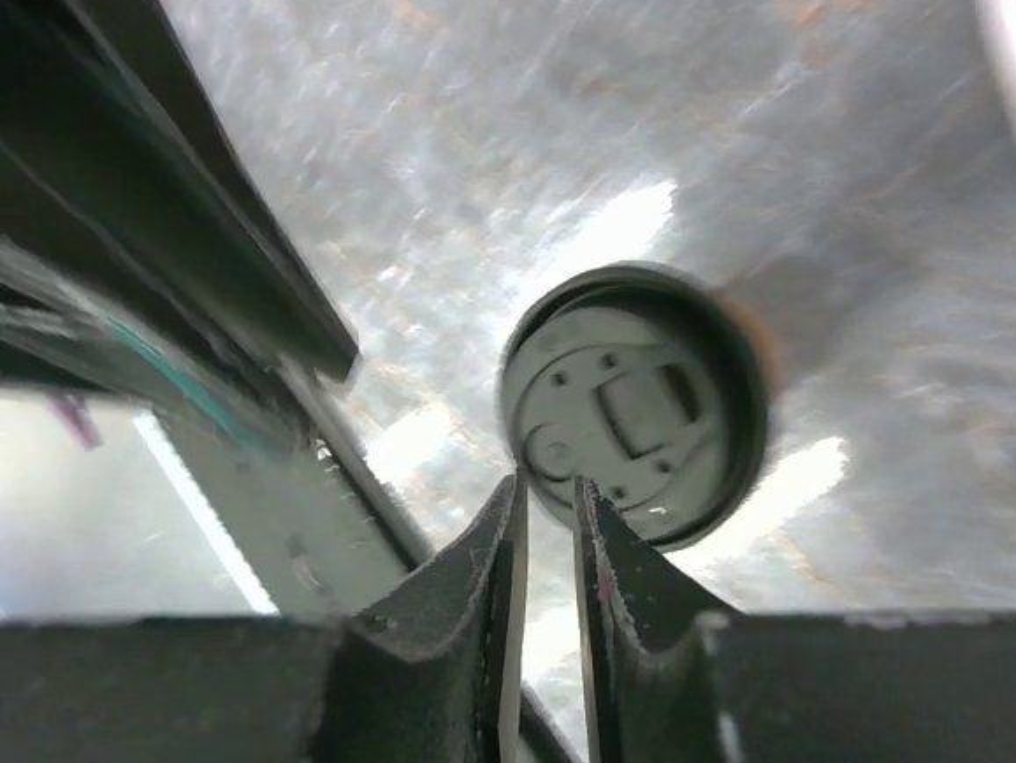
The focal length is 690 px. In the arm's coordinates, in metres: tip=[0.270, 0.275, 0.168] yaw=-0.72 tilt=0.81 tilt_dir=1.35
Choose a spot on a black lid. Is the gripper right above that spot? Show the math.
Black lid: at (630, 385)
Spot straight below the gripper: (638, 437)
Gap right in the image: about -0.003 m
Gap up in the image: about 0.015 m
Image right, in the arm's axes = (cos(yaw), sin(yaw)) = (cos(-0.72), sin(-0.72)) = (0.752, -0.659)
Image up, in the arm's axes = (-sin(yaw), cos(yaw)) = (0.659, 0.752)
Move = gap right * image right + gap up * image up = -0.003 * (0.752, -0.659) + 0.015 * (0.659, 0.752) = (0.008, 0.013) m
New position = tip + move = (0.270, 0.275) + (0.008, 0.013) = (0.278, 0.288) m
Length of the move = sqrt(0.008^2 + 0.013^2) = 0.015 m
Lined up (within 0.02 m)? 0.015 < 0.02, so yes
